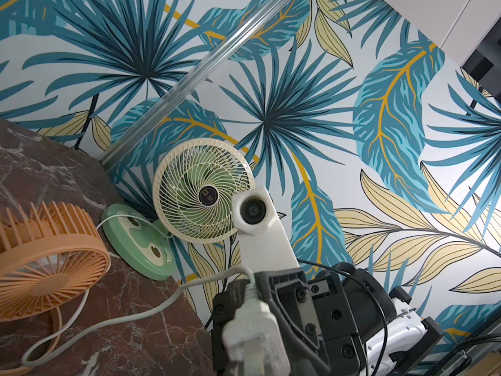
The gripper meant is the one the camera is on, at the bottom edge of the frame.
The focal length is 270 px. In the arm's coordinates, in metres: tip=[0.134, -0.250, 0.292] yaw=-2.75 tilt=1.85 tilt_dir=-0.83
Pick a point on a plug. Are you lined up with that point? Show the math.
Plug: at (256, 341)
Spot straight below the gripper: (267, 370)
Error right in the picture ≈ -0.010 m
Error up in the picture ≈ -0.001 m
Picture right, in the arm's axes = (cos(yaw), sin(yaw)) = (cos(-2.75), sin(-2.75)) = (-0.924, -0.382)
Picture up, in the arm's axes = (-sin(yaw), cos(yaw)) = (0.382, -0.924)
Move = error right × picture right + error up × picture up = -0.010 × (-0.924, -0.382) + (-0.001) × (0.382, -0.924) = (0.009, 0.005) m
Goal = tip + move = (0.134, -0.250) + (0.009, 0.005) = (0.143, -0.245) m
Length of the move = √(0.009² + 0.005²) = 0.010 m
Lined up (within 0.02 m)? 0.010 < 0.02, so yes
